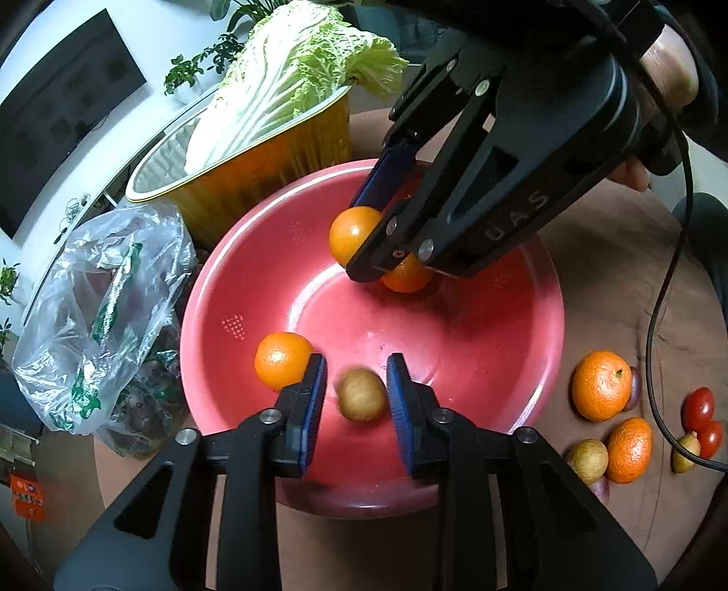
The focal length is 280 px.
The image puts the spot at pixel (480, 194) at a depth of 0.070 m.
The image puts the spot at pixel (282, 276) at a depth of 0.190 m.
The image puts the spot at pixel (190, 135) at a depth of 0.276 m.
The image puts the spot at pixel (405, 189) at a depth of 0.156 m.
